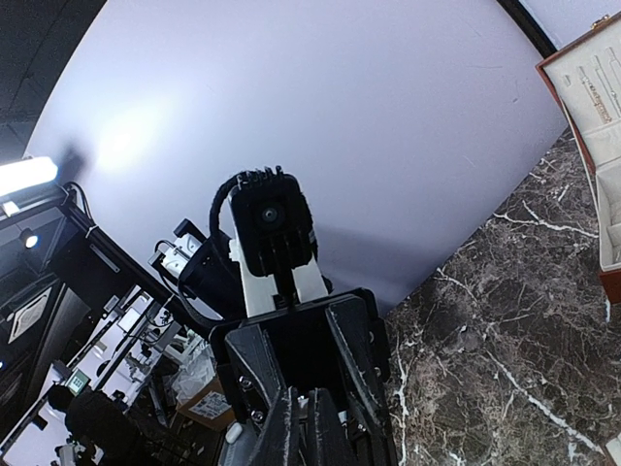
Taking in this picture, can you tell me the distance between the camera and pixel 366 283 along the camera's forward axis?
0.711 m

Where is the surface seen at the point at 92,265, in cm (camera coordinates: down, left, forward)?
(8.4, 55.2, 76.0)

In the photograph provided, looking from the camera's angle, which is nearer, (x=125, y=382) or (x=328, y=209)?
(x=328, y=209)

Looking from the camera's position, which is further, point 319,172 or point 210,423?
point 210,423

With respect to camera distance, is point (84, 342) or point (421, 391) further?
point (84, 342)

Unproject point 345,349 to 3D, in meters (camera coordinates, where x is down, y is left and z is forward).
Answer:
(0.051, -0.020, 0.141)

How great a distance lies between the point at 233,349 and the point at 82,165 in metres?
0.722

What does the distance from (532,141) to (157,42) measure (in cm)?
82.5

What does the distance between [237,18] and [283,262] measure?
0.584m

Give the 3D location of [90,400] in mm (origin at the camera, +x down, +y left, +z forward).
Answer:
(1365, 1725, 2112)

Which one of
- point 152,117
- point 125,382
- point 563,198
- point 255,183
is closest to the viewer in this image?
point 255,183

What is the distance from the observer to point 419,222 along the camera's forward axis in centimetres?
66.0

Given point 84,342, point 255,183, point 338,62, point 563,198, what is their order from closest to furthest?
1. point 255,183
2. point 563,198
3. point 338,62
4. point 84,342

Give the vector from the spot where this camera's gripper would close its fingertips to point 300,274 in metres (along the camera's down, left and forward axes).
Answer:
(-0.028, 0.001, 0.100)

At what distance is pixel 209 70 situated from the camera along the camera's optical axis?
0.585 meters

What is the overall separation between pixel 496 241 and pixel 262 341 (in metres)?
0.529

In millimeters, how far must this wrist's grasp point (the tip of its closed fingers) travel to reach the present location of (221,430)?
973

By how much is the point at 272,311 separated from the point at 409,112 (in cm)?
54.0

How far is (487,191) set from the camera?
24.78 inches

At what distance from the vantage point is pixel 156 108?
2.004ft

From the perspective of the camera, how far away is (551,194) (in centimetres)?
46.8

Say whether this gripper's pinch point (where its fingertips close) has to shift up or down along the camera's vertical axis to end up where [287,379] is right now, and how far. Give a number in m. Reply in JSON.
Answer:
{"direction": "down", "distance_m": 0.031}

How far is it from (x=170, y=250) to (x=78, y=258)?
1.642 ft

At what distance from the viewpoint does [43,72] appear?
194.0 cm

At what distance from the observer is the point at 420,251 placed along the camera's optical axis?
2.222ft

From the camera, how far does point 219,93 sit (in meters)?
0.601

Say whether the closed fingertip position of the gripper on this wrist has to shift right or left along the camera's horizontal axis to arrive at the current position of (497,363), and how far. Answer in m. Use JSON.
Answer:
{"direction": "right", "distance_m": 0.256}
